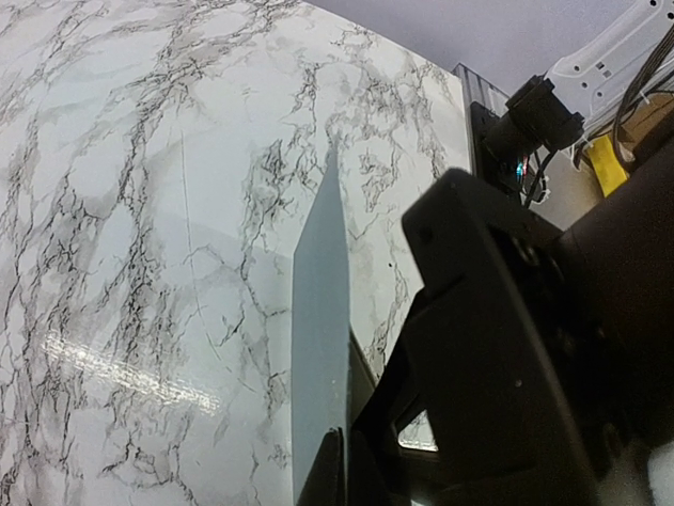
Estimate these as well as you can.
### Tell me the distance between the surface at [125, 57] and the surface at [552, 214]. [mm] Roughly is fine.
566 millimeters.

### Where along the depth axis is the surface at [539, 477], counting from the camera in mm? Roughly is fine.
32 millimeters.

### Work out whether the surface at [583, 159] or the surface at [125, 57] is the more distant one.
The surface at [583, 159].

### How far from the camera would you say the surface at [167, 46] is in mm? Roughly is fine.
305 millimeters.

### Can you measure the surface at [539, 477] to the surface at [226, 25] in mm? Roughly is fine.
462 millimeters.

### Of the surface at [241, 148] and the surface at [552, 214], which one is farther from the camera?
The surface at [552, 214].

